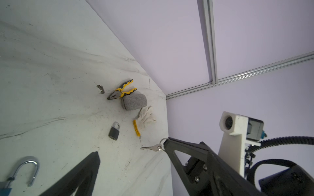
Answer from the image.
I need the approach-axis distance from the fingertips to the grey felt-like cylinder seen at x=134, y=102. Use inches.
About 12.9 in.
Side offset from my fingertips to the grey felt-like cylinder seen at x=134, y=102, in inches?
3.0 in to the left.
